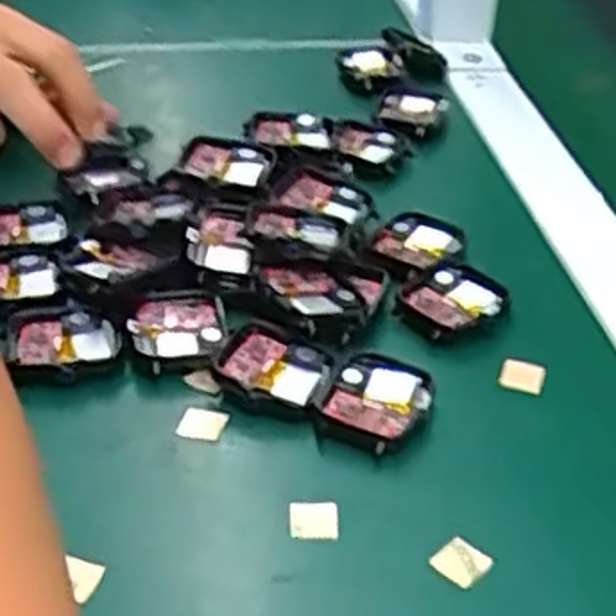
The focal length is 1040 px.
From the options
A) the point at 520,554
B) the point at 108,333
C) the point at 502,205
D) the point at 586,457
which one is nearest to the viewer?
the point at 520,554

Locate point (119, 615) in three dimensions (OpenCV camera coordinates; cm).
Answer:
(-5.9, 9.6, 32.3)

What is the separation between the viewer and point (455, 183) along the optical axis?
547 mm

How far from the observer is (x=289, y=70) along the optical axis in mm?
672

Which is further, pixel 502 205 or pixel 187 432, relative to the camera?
pixel 502 205

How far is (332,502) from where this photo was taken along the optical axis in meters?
0.353

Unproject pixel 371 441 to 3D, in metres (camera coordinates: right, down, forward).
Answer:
(0.023, 0.048, 0.371)

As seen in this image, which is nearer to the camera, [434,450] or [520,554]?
[520,554]

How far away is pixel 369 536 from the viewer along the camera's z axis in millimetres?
343

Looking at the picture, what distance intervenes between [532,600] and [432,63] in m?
0.405

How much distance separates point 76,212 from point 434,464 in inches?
8.60

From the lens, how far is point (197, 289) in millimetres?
436

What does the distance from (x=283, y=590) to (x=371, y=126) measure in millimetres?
307

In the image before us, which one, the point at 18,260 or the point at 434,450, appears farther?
the point at 18,260

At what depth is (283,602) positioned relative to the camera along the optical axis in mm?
324

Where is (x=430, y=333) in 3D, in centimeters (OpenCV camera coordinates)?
(5.1, 1.1, 42.5)

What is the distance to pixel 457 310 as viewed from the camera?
43.4 centimetres

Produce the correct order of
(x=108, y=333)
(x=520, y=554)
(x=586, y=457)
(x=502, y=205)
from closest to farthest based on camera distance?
1. (x=520, y=554)
2. (x=586, y=457)
3. (x=108, y=333)
4. (x=502, y=205)

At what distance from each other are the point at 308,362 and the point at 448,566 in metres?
0.107

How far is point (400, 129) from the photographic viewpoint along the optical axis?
0.567 m

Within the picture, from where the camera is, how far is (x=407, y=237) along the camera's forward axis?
47.9 centimetres

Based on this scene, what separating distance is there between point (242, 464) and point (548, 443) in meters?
0.115

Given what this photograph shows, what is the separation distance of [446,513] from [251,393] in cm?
8.8
